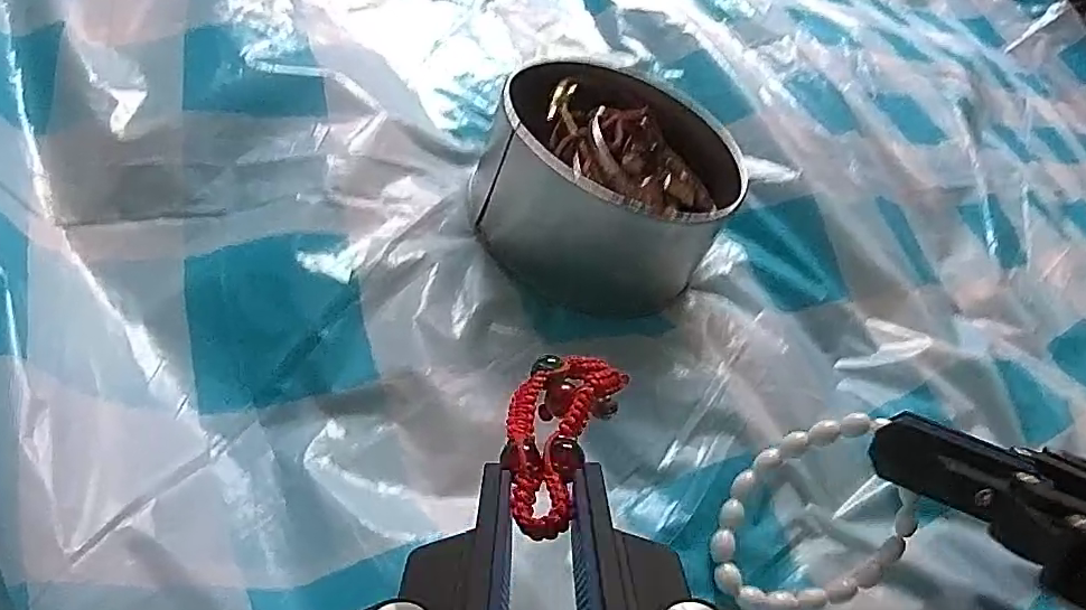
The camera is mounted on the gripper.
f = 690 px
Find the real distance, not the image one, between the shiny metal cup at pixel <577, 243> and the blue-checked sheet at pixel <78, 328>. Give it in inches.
6 inches

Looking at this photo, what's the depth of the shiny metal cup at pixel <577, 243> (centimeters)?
23 centimeters

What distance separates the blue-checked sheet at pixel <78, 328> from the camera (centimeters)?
16 centimeters

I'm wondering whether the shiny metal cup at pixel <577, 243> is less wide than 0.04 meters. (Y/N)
N

